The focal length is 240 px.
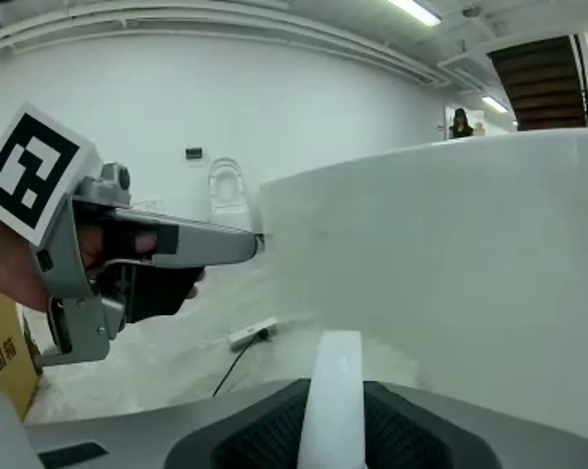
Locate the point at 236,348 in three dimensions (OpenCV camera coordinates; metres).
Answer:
(-0.197, 0.362, 0.739)

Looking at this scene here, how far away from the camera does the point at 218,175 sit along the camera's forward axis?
2.60 metres

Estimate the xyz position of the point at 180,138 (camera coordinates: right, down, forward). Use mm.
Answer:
(-1265, -1064, 2595)

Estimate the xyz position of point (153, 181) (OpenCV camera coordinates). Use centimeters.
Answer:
(-152.4, -58.6, 252.8)

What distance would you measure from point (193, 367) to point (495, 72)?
17.340ft

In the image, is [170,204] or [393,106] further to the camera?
[393,106]

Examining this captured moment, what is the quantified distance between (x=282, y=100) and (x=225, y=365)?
10.206 feet

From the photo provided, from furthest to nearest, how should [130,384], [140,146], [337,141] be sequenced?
[337,141]
[140,146]
[130,384]

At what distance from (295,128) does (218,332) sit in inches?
110.41

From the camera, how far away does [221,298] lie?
1.22 metres

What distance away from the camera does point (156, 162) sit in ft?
8.28

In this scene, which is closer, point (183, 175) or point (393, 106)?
point (183, 175)

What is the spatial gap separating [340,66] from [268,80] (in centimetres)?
114.0

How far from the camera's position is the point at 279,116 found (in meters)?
2.97

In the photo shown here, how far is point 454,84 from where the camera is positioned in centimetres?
365.0

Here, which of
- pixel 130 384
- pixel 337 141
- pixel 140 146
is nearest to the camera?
pixel 130 384

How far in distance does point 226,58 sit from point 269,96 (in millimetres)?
703

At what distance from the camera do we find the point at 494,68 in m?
2.75

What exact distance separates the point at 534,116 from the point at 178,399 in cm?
566.4

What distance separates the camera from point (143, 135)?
2.44 m

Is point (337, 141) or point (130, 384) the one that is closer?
point (130, 384)

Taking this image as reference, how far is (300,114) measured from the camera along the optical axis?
3068 mm

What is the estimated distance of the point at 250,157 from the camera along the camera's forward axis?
2901 mm
